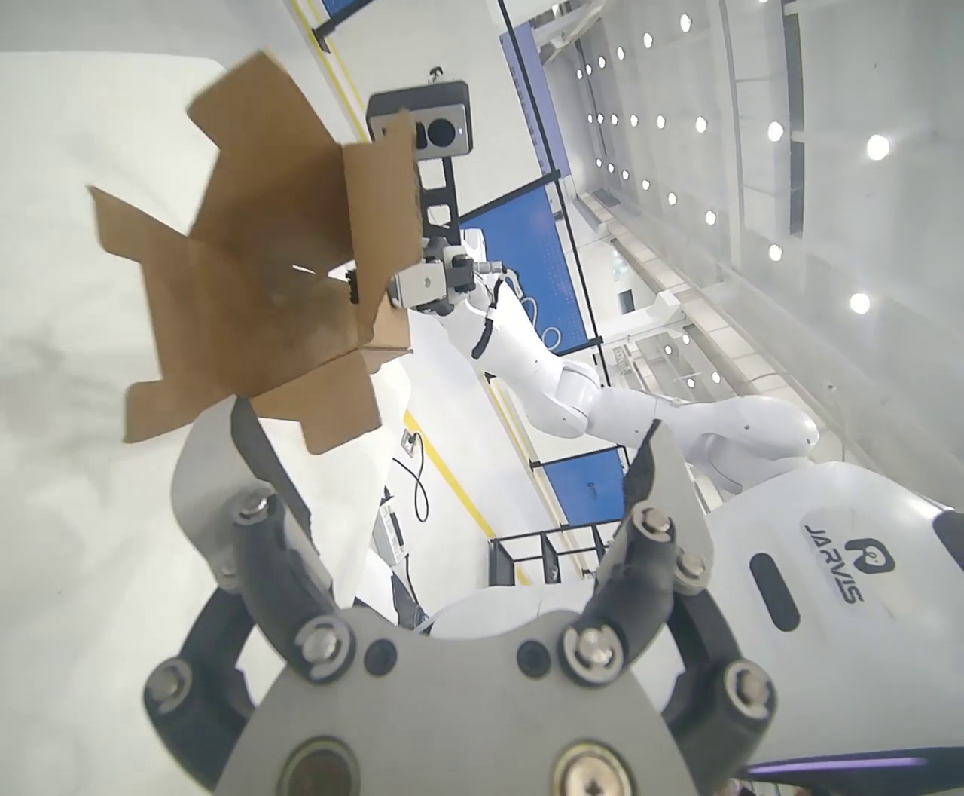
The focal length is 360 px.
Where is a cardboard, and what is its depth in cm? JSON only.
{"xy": [239, 322], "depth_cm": 16.5}
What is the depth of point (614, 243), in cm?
583.6
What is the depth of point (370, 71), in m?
2.308
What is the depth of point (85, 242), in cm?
26.2
